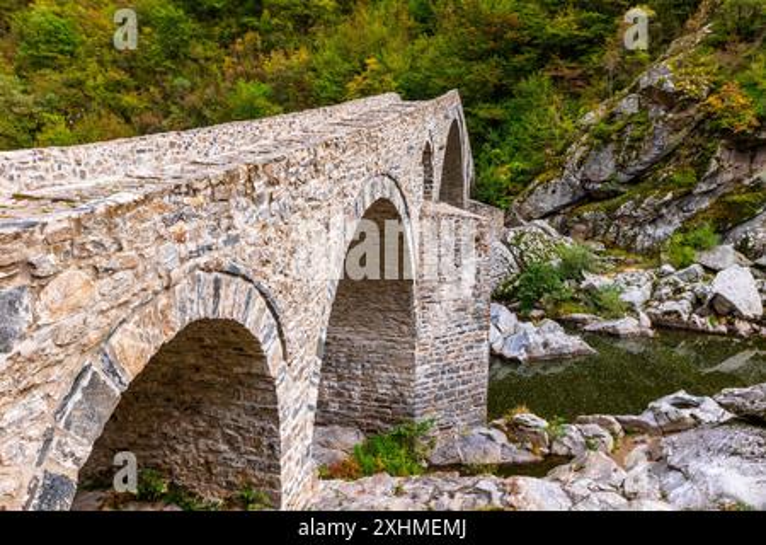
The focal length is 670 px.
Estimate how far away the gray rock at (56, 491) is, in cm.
272.3
